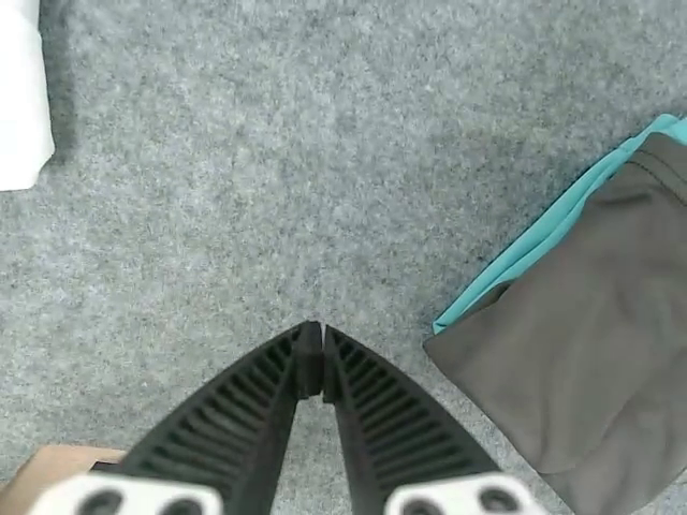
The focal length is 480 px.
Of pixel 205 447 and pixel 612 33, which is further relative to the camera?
pixel 612 33

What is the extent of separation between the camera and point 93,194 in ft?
0.78

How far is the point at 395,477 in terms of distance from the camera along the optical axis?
8.2 centimetres

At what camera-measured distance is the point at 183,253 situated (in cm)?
24.8

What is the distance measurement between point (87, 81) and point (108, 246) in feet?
0.26

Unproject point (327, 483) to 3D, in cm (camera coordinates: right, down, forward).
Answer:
(-1.4, 12.5, 26.9)

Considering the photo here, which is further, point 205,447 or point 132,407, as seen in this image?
point 132,407

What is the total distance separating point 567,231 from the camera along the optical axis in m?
0.25

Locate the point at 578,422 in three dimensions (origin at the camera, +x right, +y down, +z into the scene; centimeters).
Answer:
(11.3, 8.3, 24.5)

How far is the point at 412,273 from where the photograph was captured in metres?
0.26

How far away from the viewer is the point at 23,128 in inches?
8.84

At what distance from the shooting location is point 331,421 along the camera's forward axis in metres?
0.27

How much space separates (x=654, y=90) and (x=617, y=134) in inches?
1.16

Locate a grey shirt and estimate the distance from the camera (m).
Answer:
(580, 353), 0.240 m

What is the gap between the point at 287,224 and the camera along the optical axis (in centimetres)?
25.1

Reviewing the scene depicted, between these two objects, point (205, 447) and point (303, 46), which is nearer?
point (205, 447)

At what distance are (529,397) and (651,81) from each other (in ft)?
0.58

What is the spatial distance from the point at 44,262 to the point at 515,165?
24.5 centimetres
